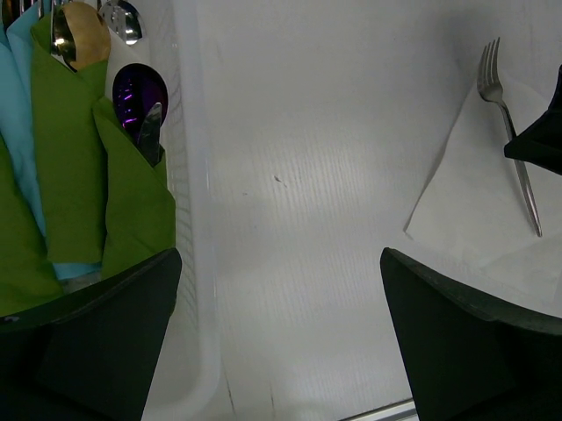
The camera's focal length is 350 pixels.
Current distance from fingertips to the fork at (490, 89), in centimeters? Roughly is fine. About 34 cm.
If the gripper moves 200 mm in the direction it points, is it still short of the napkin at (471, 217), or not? no
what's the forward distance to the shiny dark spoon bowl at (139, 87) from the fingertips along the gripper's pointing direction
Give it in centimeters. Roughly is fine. 14 cm or so.
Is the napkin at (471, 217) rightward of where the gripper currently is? yes
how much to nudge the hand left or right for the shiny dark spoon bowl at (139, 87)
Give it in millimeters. Close to 101 mm to the left.
